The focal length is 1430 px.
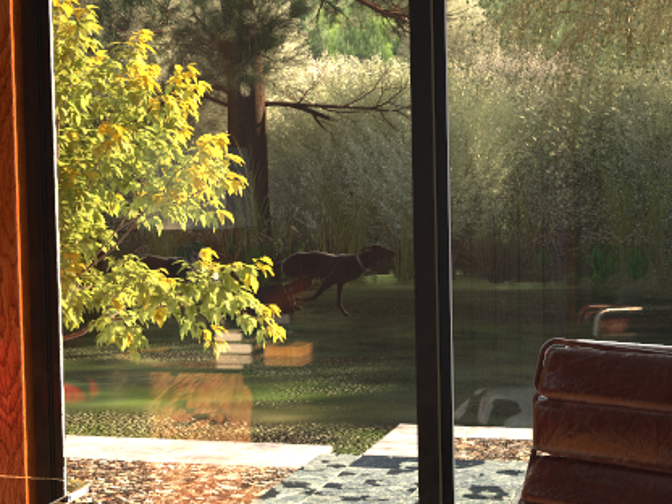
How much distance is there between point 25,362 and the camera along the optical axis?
12.6ft

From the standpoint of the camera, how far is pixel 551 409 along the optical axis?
10.2ft

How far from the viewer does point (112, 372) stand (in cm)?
384

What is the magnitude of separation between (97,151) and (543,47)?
3.89 feet

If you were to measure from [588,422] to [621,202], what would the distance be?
2.31 feet

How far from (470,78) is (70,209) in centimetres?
112

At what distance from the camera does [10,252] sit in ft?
12.5

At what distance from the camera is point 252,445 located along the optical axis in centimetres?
375

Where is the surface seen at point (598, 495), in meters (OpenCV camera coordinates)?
(0.52, 0.49, 2.99)

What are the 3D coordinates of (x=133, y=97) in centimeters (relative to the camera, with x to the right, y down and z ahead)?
(-54, -41, 378)

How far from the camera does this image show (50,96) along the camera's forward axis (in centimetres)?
384

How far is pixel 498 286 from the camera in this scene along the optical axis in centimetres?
362

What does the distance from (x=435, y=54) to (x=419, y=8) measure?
4.8 inches

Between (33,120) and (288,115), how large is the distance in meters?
0.72

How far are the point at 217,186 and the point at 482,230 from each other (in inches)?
27.0

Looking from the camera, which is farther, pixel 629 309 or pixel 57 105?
pixel 57 105

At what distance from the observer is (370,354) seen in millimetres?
3662

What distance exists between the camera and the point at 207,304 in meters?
3.76

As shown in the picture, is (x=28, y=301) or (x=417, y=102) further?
(x=28, y=301)

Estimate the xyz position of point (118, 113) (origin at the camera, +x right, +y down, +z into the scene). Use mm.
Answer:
(-580, -370, 3795)
